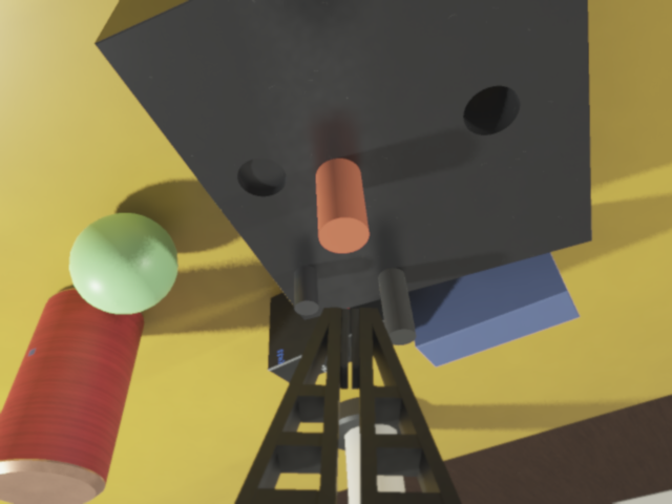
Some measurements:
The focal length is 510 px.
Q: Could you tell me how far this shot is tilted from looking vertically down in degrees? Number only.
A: 47
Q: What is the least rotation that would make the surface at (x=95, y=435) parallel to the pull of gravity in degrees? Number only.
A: 0
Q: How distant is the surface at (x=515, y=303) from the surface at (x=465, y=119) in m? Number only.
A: 0.120
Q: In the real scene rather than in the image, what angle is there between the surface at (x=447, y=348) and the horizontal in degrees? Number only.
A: 0
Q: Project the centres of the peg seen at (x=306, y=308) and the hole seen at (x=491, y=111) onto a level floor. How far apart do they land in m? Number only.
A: 0.123
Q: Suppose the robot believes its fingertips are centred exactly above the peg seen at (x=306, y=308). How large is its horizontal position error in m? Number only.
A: 0.094
